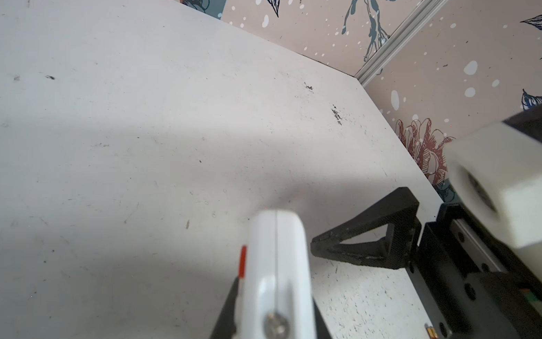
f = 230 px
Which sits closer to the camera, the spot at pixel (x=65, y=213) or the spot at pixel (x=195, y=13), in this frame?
spot at pixel (x=65, y=213)
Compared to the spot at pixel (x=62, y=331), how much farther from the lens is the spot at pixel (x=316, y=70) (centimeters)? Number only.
49.3
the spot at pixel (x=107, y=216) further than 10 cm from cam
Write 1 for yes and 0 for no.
1
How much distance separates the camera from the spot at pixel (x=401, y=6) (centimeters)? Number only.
67.4
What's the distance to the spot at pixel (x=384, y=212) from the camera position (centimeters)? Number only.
16.6
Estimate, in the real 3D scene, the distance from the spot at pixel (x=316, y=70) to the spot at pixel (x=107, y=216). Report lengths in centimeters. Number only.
59.9
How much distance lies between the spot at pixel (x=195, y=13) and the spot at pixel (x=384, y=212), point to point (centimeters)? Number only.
47.8
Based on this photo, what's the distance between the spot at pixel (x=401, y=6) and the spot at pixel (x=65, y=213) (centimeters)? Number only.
88.7
